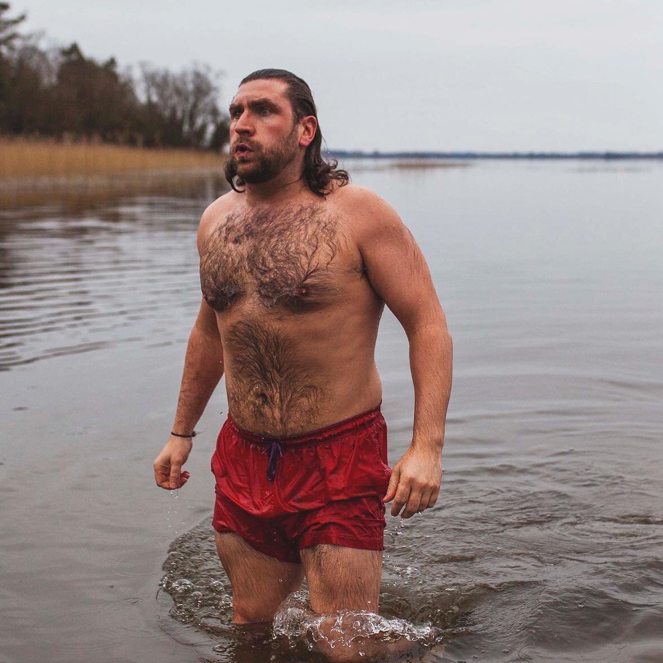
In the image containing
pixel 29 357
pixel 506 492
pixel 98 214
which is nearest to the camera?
pixel 506 492

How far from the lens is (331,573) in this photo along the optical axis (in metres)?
3.49

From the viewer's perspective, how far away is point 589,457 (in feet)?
21.2

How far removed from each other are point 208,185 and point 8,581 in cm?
3698

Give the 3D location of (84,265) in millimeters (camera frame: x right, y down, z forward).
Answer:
(-3564, -954, 14538)

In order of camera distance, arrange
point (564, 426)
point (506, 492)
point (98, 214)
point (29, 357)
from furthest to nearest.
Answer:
point (98, 214)
point (29, 357)
point (564, 426)
point (506, 492)

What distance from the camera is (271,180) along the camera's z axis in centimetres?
368

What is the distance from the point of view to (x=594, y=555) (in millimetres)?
4902

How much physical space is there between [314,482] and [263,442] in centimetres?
27

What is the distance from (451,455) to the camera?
6.56m

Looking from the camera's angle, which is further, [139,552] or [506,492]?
[506,492]

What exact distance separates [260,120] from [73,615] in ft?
7.34

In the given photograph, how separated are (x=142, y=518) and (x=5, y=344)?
4.33 metres

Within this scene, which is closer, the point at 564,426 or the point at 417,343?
the point at 417,343

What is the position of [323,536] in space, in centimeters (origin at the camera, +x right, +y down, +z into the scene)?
(-3, 71, 349)

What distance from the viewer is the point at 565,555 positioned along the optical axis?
493cm

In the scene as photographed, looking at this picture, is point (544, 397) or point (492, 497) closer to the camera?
point (492, 497)

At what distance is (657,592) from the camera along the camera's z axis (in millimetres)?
4476

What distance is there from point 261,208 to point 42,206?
910 inches

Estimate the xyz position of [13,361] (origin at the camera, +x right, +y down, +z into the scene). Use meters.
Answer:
(-2.68, 0.25, 8.54)

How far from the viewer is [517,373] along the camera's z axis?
8.65 m

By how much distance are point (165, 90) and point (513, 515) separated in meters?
65.5

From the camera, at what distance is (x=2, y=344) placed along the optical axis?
9199 millimetres
